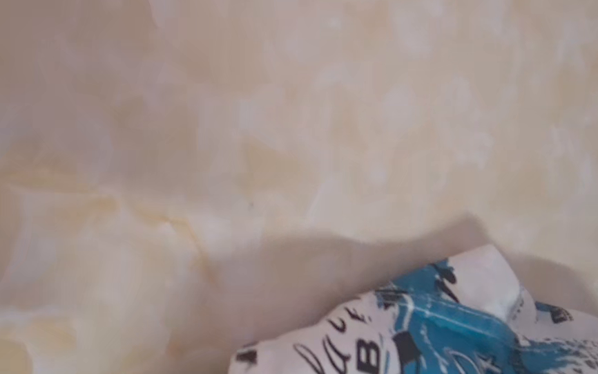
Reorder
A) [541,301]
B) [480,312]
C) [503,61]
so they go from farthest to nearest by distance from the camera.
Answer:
[541,301]
[503,61]
[480,312]

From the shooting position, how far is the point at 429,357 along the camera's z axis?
15.2 centimetres

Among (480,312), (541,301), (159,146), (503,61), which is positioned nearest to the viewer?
(159,146)

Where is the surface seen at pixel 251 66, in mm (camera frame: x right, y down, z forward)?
(-16, -33, 140)

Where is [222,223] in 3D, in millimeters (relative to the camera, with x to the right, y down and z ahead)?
(-24, 11, 138)

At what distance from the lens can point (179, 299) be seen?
0.131 meters

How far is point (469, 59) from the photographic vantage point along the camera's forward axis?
192mm

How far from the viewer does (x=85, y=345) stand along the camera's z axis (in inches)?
4.57

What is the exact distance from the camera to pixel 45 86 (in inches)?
4.25

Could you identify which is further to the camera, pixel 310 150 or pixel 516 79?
pixel 516 79

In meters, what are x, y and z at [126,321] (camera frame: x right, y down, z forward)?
(-0.049, 0.035, 0.122)

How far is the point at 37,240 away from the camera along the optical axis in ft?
0.356

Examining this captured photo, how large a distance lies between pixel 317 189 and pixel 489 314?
0.257ft

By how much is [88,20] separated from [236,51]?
0.042 meters

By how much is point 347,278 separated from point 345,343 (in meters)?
0.033

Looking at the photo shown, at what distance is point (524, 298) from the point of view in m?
0.206

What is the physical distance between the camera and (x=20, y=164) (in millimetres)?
105

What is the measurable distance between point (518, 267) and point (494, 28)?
3.67 inches

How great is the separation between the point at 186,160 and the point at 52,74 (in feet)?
0.132

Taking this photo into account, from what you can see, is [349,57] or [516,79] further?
[516,79]

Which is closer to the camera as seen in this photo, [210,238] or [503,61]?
[210,238]

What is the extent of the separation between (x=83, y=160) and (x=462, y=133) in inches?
5.53

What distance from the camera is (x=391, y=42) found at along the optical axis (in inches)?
6.68
